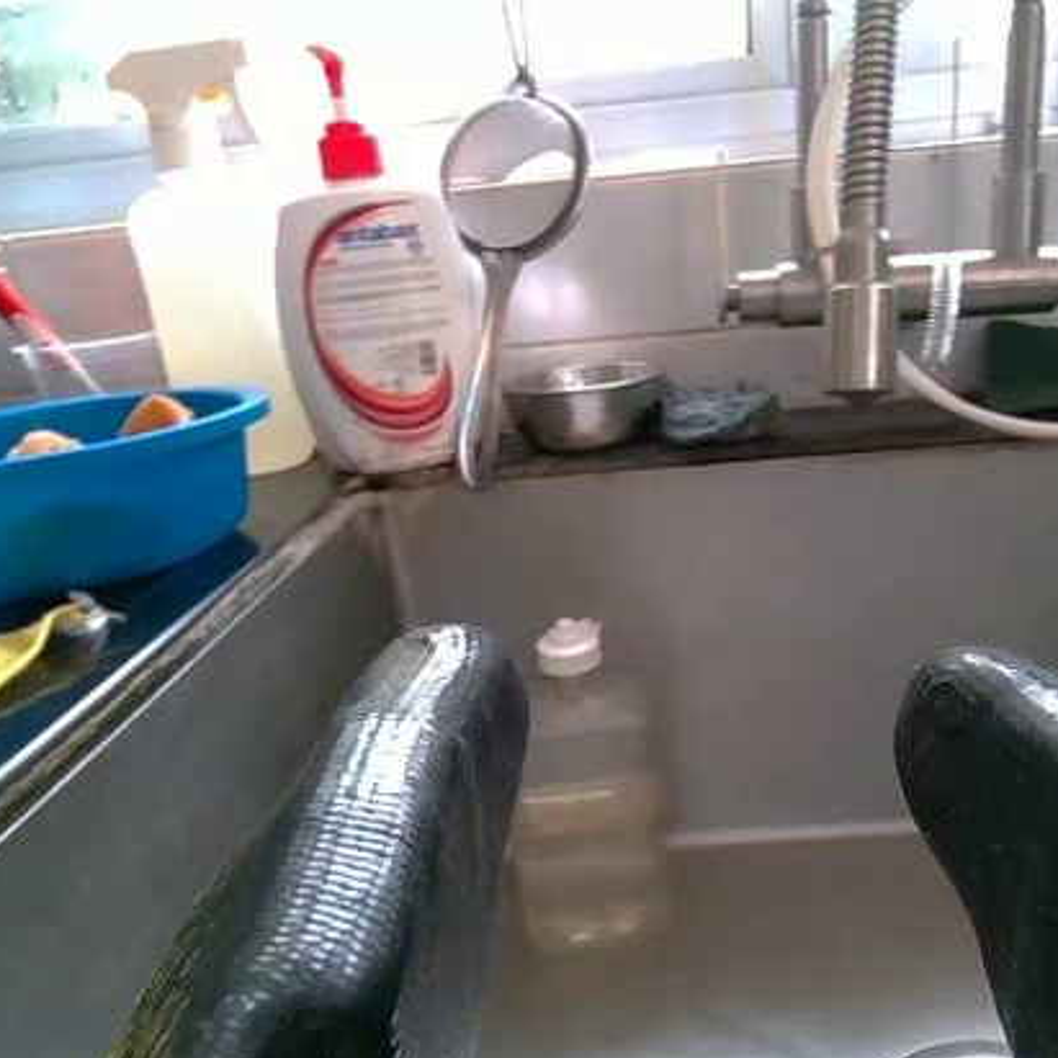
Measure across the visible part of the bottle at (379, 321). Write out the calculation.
Physical size: about 16.0 cm
Opposite edges: (358, 125), (396, 468)
Size in pixels = sqrt((396 - 358)^2 + (468 - 125)^2) = 345 px
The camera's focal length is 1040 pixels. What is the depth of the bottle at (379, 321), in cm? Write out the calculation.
Distance = focal length * physical size / size in pixels = 1040 * 16.0 / 345 = 48.2 cm
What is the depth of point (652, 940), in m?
0.521
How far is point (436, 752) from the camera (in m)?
0.072
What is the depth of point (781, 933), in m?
0.518
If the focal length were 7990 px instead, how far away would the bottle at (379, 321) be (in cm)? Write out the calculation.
Distance = focal length * physical size / size in pixels = 7990 * 16.0 / 345 = 370.6 cm
